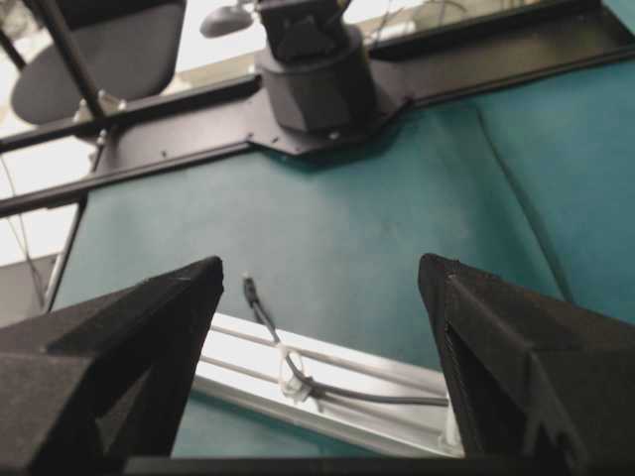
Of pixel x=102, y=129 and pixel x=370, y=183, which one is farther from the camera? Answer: Pixel x=102, y=129 is more distant.
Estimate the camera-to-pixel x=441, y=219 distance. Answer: About 61.3 cm.
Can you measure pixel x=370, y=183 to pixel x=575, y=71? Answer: Estimated: 28.4 cm.
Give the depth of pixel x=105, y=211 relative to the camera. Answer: Roughly 75.6 cm.
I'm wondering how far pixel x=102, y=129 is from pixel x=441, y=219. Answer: Approximately 53.5 cm.
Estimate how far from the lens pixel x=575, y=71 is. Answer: Roughly 74.1 cm from the viewpoint.
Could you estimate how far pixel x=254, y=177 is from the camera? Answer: It's roughly 73.6 cm from the lens.
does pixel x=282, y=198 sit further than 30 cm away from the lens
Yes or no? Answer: yes
